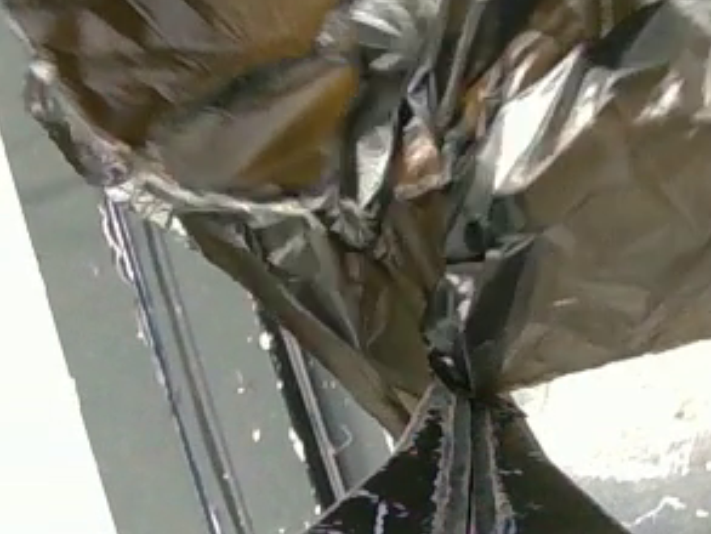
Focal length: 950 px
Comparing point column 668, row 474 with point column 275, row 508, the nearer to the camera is point column 668, row 474.
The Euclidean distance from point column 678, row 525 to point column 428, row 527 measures 11.3 inches.
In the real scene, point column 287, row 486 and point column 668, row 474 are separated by 6.8 inches, point to point.
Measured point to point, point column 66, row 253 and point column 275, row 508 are 6.5 inches apart.
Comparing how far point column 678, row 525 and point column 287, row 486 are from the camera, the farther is point column 287, row 486.
